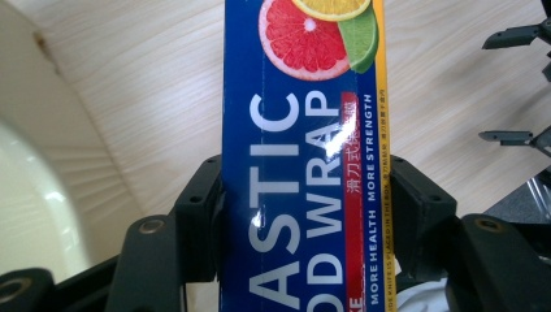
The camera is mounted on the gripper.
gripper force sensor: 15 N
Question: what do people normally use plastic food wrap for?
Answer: it's used to cover or wrap food so it stays fresh.

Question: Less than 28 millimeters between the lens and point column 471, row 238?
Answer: No.

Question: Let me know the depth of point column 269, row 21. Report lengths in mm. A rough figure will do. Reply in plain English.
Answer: It's 92 millimeters away.

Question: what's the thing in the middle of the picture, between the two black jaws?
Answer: a box of plastic food wrap

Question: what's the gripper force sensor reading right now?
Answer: the gripper force sensor reads 15 N.

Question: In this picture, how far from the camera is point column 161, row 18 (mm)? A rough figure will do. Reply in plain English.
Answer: The depth is 275 millimeters.

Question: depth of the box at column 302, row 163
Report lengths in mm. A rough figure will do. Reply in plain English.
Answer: Its depth is about 87 millimeters.

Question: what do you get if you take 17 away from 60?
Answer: 43

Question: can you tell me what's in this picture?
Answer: a black gripper is around a blue box of plastic food wrap with citrus fruit printed on it, above a light wood-look surface.

